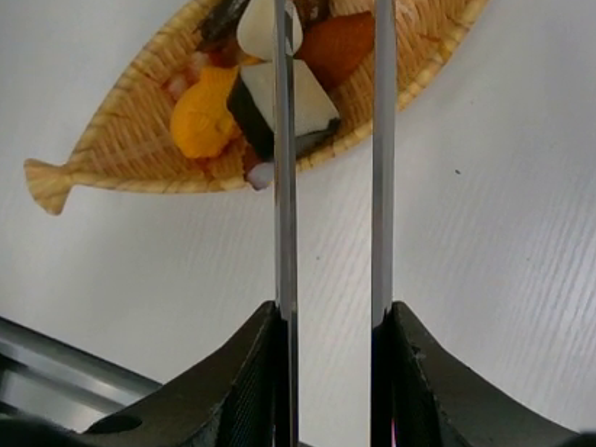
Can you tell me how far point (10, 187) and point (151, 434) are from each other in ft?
1.114

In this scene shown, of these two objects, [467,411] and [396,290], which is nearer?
[467,411]

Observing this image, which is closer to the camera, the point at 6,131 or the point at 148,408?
the point at 148,408

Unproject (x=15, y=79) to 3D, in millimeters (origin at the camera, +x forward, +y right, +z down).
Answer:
(361, -172, -88)

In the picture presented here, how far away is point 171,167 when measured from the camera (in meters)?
0.310

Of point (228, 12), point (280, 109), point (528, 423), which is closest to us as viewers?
point (528, 423)

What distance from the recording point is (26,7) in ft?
1.169

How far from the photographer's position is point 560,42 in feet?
0.927

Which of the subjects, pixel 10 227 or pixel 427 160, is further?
pixel 10 227

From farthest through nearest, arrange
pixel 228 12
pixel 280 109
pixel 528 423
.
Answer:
pixel 228 12, pixel 280 109, pixel 528 423

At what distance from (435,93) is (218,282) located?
0.535 ft

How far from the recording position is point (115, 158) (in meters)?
0.310

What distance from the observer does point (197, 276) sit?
1.116ft

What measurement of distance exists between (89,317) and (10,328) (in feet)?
0.190

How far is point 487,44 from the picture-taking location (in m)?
0.291

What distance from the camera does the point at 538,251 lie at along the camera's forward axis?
0.957ft

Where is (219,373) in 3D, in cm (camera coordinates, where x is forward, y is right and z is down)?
(9.8, -1.3, 2.6)

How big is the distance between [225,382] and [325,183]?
23.0 cm

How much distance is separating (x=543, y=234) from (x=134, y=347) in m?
0.248

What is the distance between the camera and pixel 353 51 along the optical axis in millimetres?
290

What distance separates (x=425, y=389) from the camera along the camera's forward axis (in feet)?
0.294

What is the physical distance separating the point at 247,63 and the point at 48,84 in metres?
0.137

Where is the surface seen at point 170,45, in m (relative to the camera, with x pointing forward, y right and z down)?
(0.303, -0.066, -0.092)
